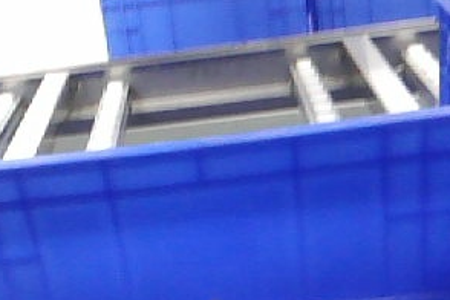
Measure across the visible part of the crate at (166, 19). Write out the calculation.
Physical size ≈ 39.2 cm
Opposite edges: (106, 26), (305, 1)
Size in the image = sqrt((305 - 106)^2 + (26 - 1)^2) = 201 px
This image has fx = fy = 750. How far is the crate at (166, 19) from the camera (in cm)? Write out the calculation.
Depth = focal length * physical size / size in the image = 750 * 39.2 / 201 = 146.3 cm
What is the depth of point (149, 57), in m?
1.167
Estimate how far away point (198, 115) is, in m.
1.158
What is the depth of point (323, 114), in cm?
93.3
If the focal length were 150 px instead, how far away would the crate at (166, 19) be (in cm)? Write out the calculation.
Depth = focal length * physical size / size in the image = 150 * 39.2 / 201 = 29.3 cm
